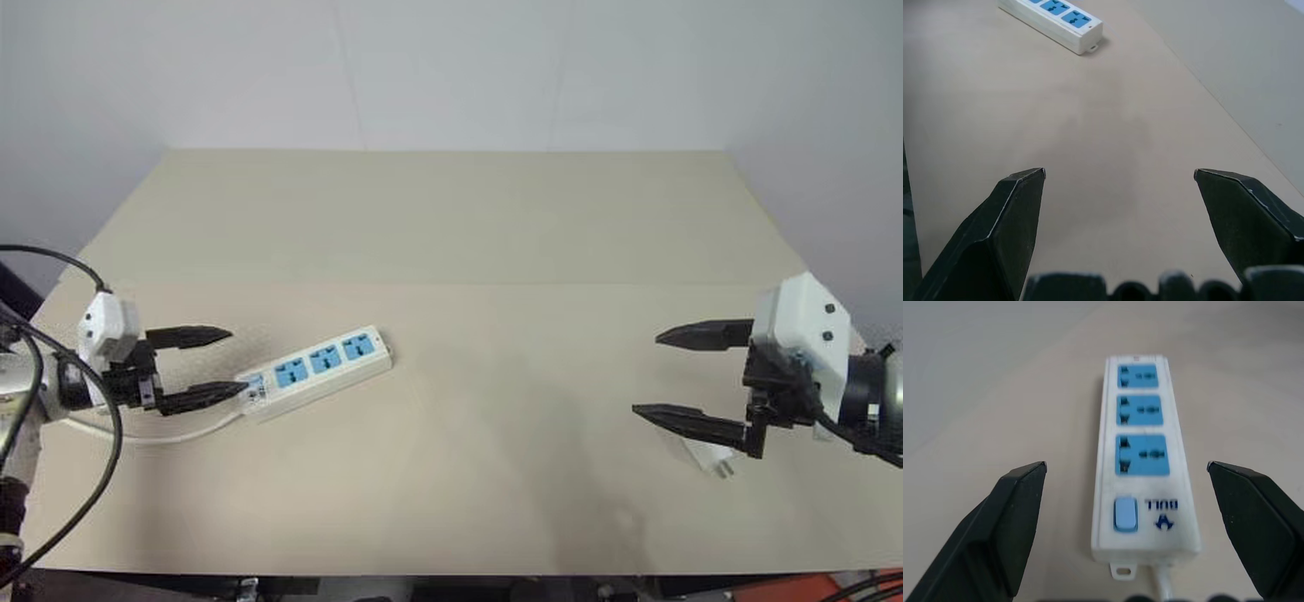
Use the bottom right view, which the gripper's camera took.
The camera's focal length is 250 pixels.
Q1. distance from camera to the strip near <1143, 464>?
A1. about 145 millimetres

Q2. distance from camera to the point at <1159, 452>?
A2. about 151 millimetres

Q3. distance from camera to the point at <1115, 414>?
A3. about 172 millimetres

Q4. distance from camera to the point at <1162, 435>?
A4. about 158 millimetres

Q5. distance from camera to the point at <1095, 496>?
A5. about 134 millimetres

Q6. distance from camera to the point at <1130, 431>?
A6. about 162 millimetres

